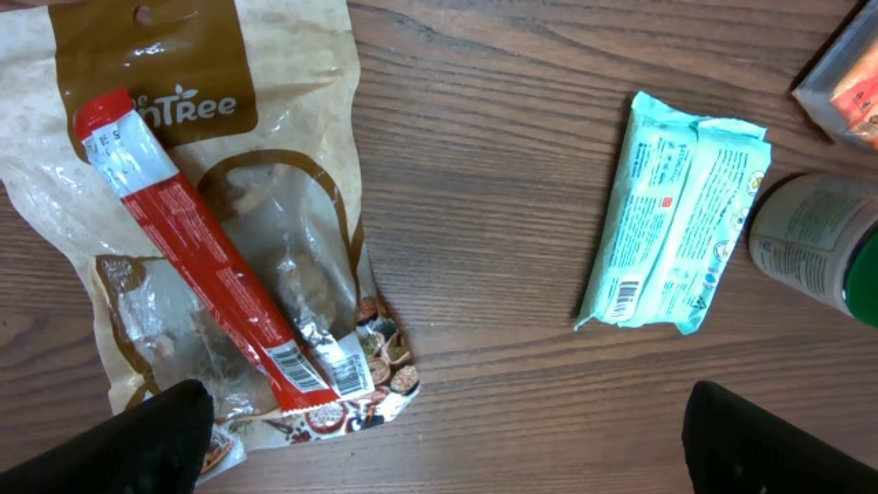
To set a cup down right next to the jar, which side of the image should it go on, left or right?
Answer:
right
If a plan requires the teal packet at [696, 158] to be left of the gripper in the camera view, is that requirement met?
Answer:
no
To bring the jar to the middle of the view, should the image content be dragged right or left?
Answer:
left
